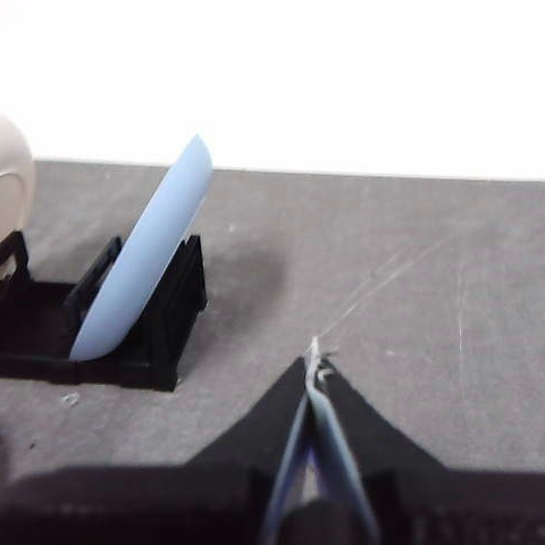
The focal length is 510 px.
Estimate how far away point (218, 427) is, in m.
0.378
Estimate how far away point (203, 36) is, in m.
0.689
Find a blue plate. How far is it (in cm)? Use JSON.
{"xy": [145, 261], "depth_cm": 31.8}
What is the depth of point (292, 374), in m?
0.117
